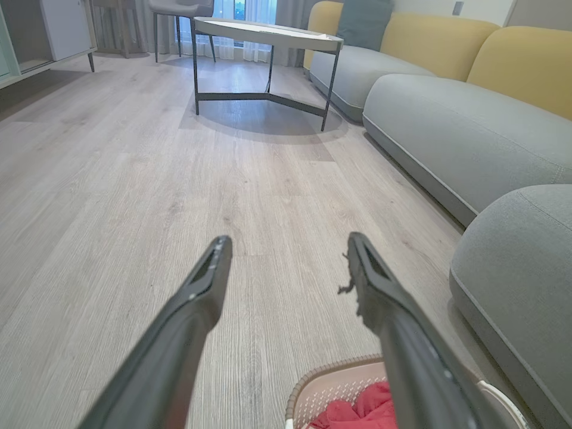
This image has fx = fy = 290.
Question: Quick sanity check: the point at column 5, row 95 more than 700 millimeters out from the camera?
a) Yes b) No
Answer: a)

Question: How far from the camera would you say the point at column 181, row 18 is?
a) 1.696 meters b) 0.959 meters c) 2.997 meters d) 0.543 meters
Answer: c)

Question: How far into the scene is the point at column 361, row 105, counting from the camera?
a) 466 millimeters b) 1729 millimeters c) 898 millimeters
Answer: b)

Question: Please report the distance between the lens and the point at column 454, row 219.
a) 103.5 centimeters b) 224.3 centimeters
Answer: a)

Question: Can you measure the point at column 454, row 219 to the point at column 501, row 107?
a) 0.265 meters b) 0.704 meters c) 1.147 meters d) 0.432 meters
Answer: d)

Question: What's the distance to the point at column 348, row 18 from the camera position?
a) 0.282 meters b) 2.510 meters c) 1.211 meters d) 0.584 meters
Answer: b)

